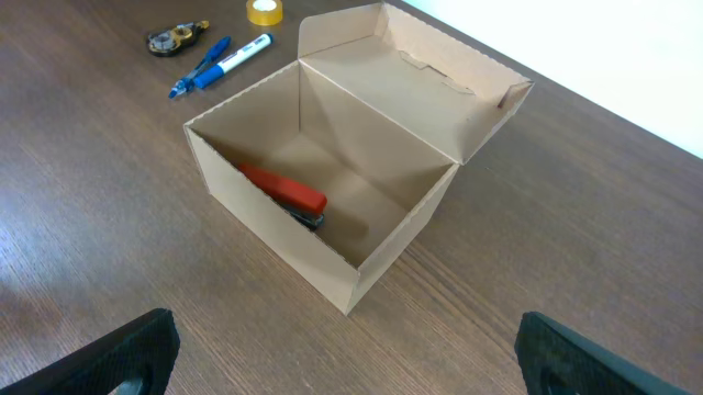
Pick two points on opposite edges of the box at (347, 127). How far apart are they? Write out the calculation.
Actual span ≈ 29.5 cm
Opposite edges: (254, 232), (435, 28)
Span in the image = √((435 − 254)² + (232 − 28)²) = 273 px
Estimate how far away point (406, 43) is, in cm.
41.7
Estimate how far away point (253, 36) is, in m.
0.537
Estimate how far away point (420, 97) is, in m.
0.365
